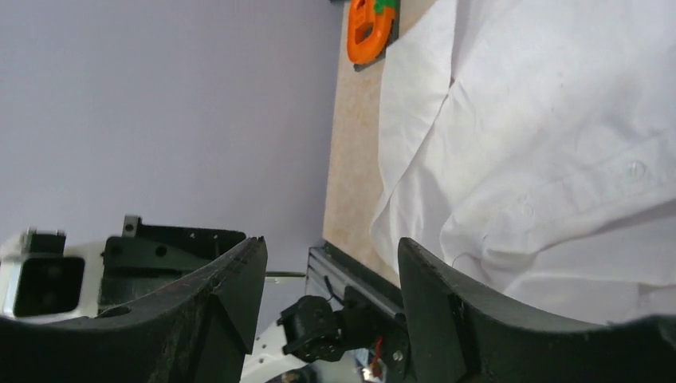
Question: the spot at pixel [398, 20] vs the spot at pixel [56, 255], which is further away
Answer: spot at pixel [398, 20]

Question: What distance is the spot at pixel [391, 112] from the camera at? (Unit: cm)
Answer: 51.9

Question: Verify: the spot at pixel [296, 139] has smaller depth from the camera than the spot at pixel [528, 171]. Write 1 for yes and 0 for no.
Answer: 0

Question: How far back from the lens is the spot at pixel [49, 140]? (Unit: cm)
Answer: 59.8

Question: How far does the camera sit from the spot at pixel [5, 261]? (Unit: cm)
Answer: 22.8

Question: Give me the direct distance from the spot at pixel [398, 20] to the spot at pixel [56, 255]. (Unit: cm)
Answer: 53.0

